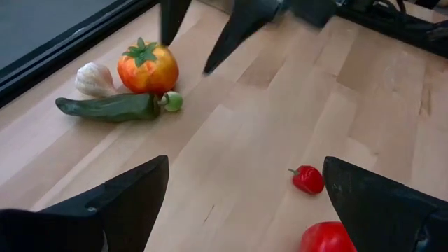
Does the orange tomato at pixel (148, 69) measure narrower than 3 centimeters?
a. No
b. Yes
a
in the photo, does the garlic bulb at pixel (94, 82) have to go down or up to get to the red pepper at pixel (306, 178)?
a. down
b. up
a
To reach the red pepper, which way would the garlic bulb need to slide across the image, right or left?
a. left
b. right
b
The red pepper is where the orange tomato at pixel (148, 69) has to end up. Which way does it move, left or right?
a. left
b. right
b
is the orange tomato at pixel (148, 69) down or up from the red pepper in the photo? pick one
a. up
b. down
a
